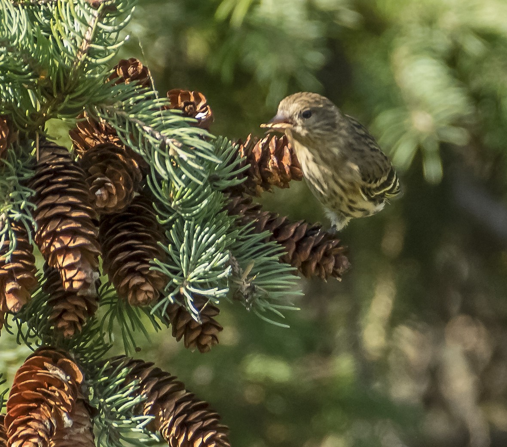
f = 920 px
The longest side of the dry brown cone near (65, 218) is approximately 7 cm.
The camera is separated from the dry brown cone near (65, 218) by 40 cm.
